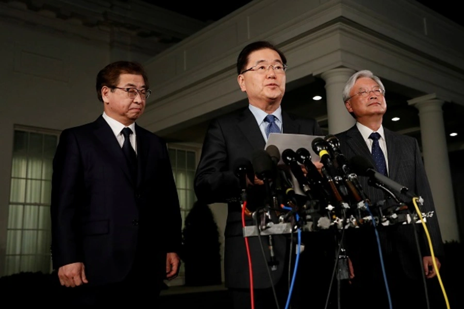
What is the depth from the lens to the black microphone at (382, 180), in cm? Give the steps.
Opposite edges: (349, 159), (408, 200)
Actual size across the line of sight: about 23.8 cm
Apparent size = sqrt((408 - 349)^2 + (200 - 159)^2) = 72 px
Focal length: about 480 px
Distance from the camera = focal length * actual size / apparent size = 480 * 23.8 / 72 = 158.7 cm
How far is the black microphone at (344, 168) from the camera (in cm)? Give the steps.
Opposite edges: (328, 135), (360, 201)
Actual size across the line of sight: about 23.0 cm
Apparent size = sqrt((360 - 328)^2 + (201 - 135)^2) = 73 px
Distance from the camera = focal length * actual size / apparent size = 480 * 23.0 / 73 = 151.2 cm
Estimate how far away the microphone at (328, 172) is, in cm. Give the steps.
Opposite edges: (316, 137), (346, 203)
Actual size across the line of sight: about 22.6 cm
Apparent size = sqrt((346 - 316)^2 + (203 - 137)^2) = 72 px
Distance from the camera = focal length * actual size / apparent size = 480 * 22.6 / 72 = 150.7 cm
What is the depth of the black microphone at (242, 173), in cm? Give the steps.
Opposite edges: (235, 160), (247, 187)
Actual size across the line of sight: about 9.7 cm
Apparent size = sqrt((247 - 235)^2 + (187 - 160)^2) = 30 px
Distance from the camera = focal length * actual size / apparent size = 480 * 9.7 / 30 = 155.2 cm
